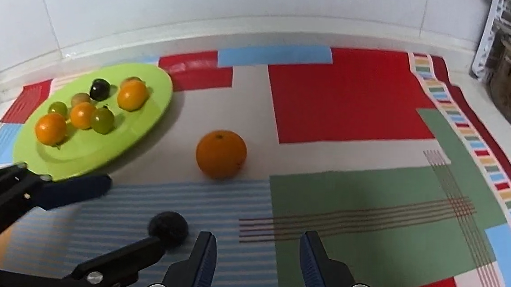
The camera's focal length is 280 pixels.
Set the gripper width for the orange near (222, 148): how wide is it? 41 mm
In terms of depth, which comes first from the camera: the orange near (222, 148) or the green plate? the orange
